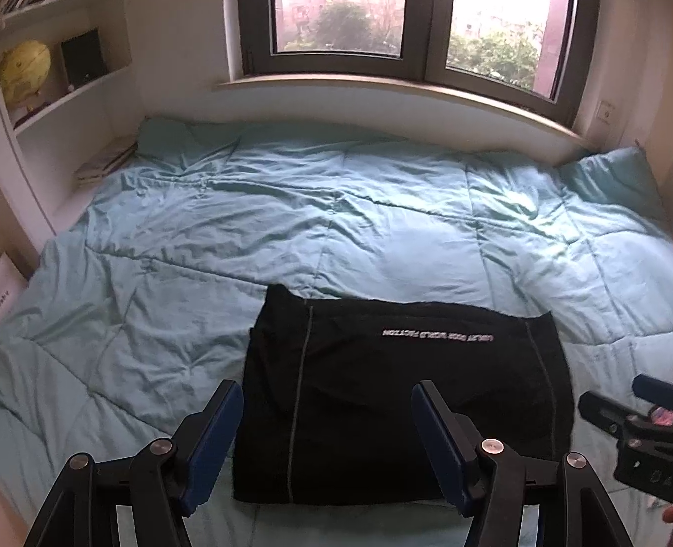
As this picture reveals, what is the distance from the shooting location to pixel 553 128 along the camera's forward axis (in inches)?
30.76

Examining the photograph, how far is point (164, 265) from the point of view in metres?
0.617

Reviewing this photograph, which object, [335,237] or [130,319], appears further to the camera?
[335,237]

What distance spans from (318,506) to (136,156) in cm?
121.3

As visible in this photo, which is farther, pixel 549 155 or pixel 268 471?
pixel 549 155

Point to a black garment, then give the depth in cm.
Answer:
(401, 396), 37.0 cm

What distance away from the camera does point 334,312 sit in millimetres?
484

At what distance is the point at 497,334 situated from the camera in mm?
445

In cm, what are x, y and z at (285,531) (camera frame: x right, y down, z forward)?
(-6.6, 33.7, 29.6)

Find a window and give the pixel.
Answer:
(411, 18)

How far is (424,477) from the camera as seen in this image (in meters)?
0.320

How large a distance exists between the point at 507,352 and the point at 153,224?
0.846 m

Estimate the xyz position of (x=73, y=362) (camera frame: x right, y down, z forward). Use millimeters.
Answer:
(-530, 165, 433)

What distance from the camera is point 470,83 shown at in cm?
85.6

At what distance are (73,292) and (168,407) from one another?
41.8 cm

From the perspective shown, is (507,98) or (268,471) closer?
(268,471)

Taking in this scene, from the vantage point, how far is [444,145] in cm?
95.0

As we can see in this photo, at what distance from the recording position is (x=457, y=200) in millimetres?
803

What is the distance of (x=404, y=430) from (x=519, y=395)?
7.56 inches
